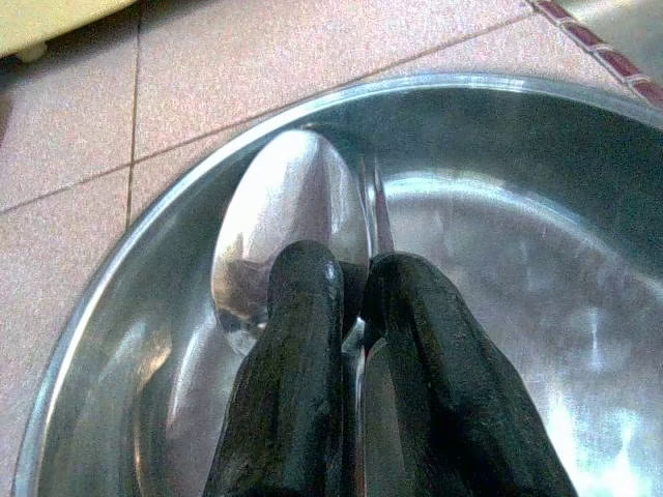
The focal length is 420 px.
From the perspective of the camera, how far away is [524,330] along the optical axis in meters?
0.111

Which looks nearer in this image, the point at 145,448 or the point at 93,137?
the point at 145,448

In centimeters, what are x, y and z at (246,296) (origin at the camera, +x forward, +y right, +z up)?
(11.1, -2.4, -1.3)

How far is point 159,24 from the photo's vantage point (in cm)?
22.7

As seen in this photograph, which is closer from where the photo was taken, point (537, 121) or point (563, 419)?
point (563, 419)

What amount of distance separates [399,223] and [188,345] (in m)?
0.078

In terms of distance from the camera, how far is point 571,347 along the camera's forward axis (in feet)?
0.351

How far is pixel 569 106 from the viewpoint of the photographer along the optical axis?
5.11 inches

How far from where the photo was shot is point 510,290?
0.382 ft

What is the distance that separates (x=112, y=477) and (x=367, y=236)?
0.320 feet

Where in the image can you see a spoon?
[294, 212]

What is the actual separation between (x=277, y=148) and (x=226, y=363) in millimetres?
69

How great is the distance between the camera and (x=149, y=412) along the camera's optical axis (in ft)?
0.398

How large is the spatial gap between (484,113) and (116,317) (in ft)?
0.448

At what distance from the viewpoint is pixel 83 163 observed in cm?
18.7

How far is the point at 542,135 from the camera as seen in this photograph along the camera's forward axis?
131 millimetres

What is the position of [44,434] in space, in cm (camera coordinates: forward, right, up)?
(11.5, -8.1, -5.2)

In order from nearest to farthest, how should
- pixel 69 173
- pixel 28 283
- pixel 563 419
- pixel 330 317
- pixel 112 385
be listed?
pixel 330 317 < pixel 563 419 < pixel 112 385 < pixel 28 283 < pixel 69 173
